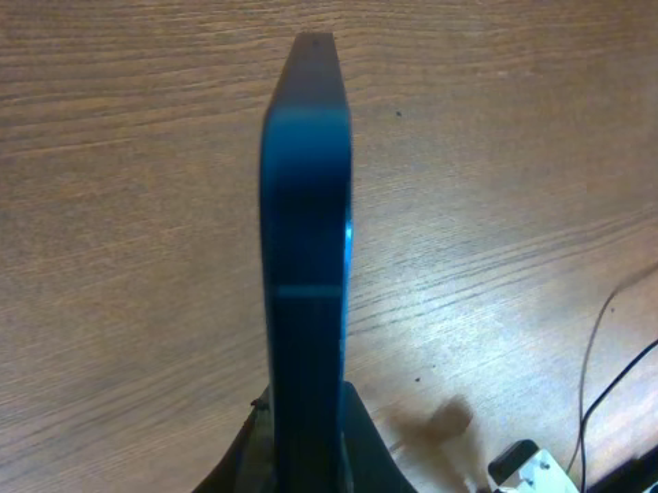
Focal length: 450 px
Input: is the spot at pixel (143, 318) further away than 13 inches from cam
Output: No.
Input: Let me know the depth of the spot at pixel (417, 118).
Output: 12.3 inches.
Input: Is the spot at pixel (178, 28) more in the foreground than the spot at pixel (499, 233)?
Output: Yes.
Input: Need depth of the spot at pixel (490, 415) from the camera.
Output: The spot at pixel (490, 415) sits about 16.3 inches away.
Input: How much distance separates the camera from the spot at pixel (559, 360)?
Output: I'd say 17.5 inches.
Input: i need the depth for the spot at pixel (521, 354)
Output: Estimated at 16.4 inches.
